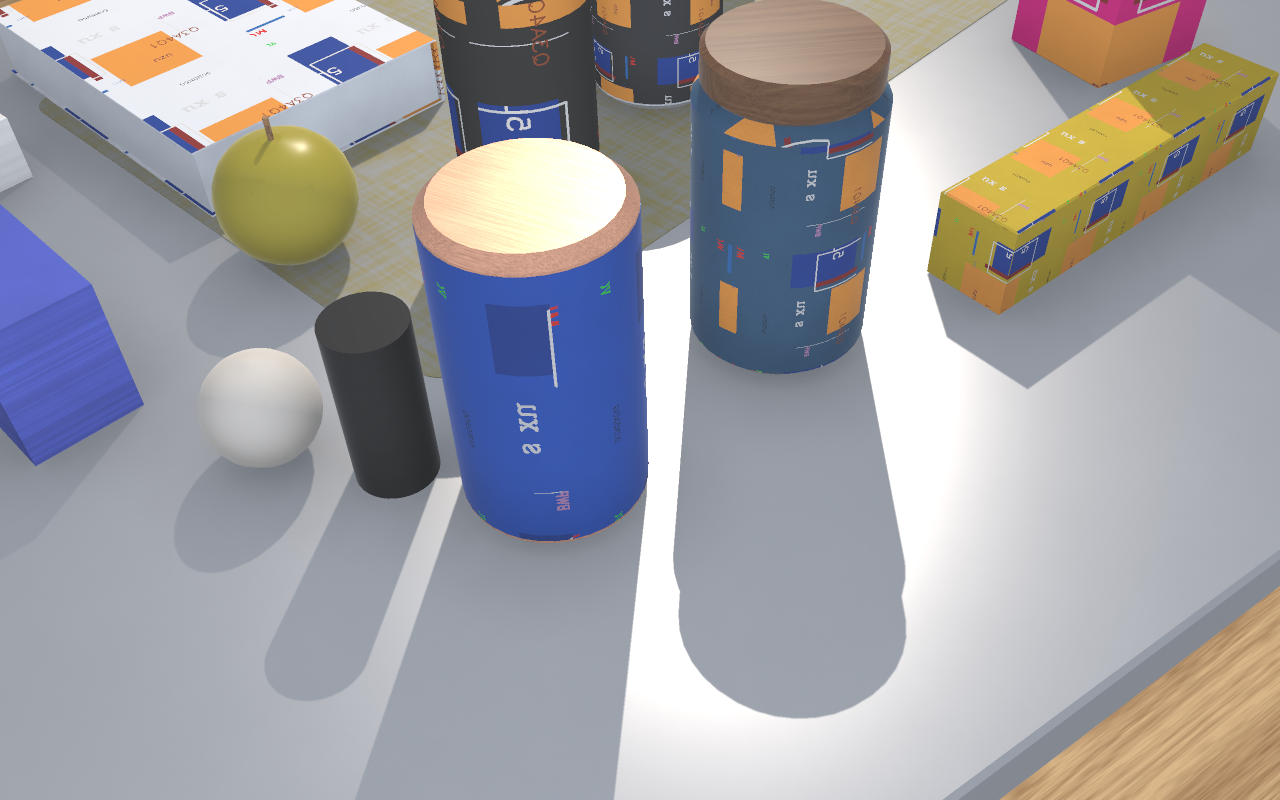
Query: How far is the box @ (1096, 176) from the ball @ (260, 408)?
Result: 33 cm.
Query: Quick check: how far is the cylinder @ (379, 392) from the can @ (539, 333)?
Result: 8 cm.
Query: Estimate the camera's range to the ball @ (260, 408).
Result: 41 cm.
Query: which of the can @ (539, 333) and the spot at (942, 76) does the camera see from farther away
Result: The spot at (942, 76).
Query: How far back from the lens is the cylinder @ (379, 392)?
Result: 39 cm.
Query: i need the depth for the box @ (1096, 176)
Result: 48 cm.
